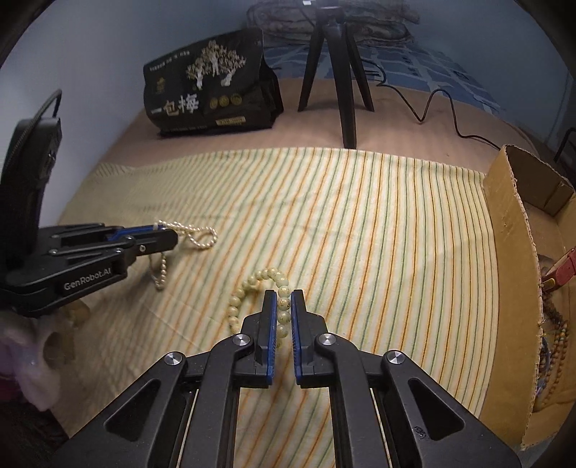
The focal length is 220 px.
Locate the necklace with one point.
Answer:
[202,238]

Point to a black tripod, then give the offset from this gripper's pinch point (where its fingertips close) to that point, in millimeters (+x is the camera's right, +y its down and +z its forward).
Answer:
[338, 72], offset (60, -221, 59)

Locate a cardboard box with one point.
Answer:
(511, 252)

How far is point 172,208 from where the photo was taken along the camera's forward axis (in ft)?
0.750

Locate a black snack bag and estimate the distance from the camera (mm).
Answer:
(209, 94), 252 mm

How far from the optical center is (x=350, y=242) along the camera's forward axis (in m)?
0.170

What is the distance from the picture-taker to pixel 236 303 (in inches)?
6.22

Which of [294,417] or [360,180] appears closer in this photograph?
[294,417]

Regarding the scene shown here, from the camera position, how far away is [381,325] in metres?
0.133

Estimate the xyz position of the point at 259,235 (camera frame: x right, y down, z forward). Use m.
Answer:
(-0.020, -0.003, 0.189)

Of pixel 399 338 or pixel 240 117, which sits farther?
pixel 240 117

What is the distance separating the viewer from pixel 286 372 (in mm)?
128

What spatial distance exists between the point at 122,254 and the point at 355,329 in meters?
0.153

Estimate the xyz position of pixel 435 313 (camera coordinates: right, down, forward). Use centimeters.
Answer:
(11.1, 5.4, 12.7)

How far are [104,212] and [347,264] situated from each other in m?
0.344

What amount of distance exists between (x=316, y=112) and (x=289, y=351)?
1.016ft

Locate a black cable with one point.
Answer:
(426,109)

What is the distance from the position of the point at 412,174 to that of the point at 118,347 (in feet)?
1.130

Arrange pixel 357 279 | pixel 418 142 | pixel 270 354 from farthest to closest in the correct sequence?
pixel 418 142
pixel 357 279
pixel 270 354

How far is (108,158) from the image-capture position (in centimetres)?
36.7

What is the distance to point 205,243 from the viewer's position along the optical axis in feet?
0.635

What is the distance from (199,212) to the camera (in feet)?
0.706

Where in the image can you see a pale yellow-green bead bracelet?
(248, 288)
